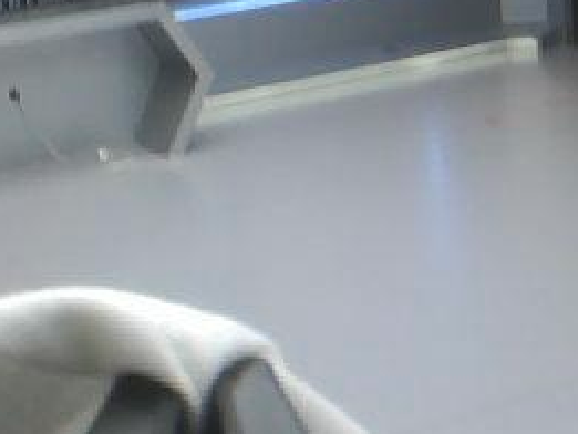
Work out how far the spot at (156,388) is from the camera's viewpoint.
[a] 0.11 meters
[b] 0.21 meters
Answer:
a
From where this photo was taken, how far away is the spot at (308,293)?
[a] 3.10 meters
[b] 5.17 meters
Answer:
a
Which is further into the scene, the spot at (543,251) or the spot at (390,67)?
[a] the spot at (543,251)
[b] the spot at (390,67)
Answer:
b
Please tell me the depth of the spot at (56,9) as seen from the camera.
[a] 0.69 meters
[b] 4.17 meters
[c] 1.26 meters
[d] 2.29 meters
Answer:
b
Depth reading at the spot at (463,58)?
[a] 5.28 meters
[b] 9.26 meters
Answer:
a
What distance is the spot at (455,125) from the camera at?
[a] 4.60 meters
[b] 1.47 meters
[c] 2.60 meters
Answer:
a
